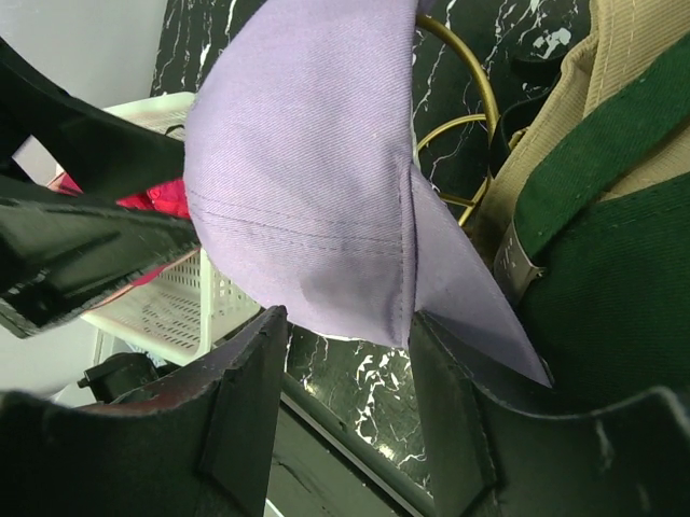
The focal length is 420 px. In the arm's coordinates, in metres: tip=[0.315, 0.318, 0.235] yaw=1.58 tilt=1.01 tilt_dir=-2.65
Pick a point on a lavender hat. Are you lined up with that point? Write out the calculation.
Lavender hat: pixel (315, 209)
Spot straight below the gripper: (347, 317)
Error right in the image ≈ 0.002 m
Error up in the image ≈ 0.037 m
Image right, in the arm's axes = (cos(yaw), sin(yaw)) = (cos(1.58), sin(1.58)) = (-0.009, 1.000)
Image up, in the arm's axes = (-sin(yaw), cos(yaw)) = (-1.000, -0.009)
Move = error right · image right + error up · image up = 0.002 · (-0.009, 1.000) + 0.037 · (-1.000, -0.009) = (-0.037, 0.002) m
New position = tip + move = (0.315, 0.318) + (-0.037, 0.002) = (0.278, 0.320) m
Distance to move = √((-0.037)² + 0.002²) = 0.037 m
Lined up (within 0.02 m)? 0.037 ≥ 0.02, so no
